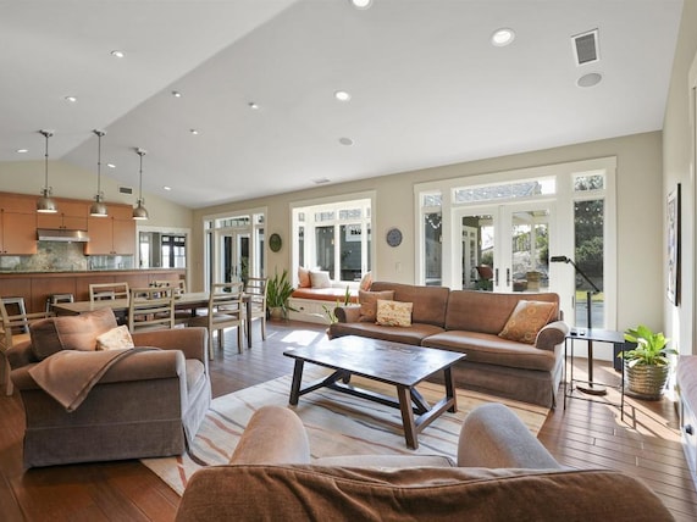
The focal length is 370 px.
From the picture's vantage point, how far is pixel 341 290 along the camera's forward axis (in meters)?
7.15

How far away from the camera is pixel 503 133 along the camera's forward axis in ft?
14.4

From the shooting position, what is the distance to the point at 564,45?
3011 mm

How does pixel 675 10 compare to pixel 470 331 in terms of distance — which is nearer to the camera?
pixel 675 10

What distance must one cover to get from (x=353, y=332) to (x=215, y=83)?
3.21 metres

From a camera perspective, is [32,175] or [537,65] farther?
[32,175]

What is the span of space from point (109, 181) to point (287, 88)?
635 centimetres

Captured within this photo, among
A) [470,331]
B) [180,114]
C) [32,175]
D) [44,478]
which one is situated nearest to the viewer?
[44,478]

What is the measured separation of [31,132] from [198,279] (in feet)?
16.5

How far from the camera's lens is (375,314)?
14.9 ft

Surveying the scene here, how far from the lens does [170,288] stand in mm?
4118

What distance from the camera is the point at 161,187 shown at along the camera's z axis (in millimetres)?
8233

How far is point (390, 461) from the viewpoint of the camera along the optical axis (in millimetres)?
1384

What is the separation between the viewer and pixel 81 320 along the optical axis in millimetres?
2500

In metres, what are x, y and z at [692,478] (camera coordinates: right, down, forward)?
(1.93, 1.22, 2.10)

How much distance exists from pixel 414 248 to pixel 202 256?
20.2ft

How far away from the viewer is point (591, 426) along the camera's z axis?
274 centimetres

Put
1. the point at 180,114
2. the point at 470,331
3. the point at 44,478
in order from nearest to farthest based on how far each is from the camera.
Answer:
the point at 44,478
the point at 470,331
the point at 180,114

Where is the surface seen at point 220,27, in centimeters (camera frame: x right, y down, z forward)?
(-109, -199, 310)

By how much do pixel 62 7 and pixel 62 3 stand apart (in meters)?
0.06

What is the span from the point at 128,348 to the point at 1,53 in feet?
9.20

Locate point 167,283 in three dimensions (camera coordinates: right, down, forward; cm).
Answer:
(-287, 36, 577)

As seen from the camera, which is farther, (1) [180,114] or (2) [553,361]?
(1) [180,114]
